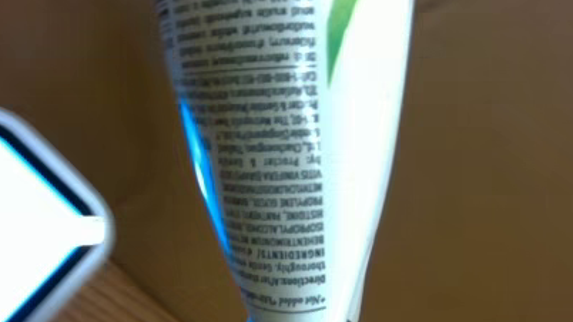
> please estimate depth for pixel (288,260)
~7.0 centimeters
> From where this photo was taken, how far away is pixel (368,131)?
~7.1 centimeters
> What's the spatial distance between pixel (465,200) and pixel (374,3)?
~21.0 centimeters
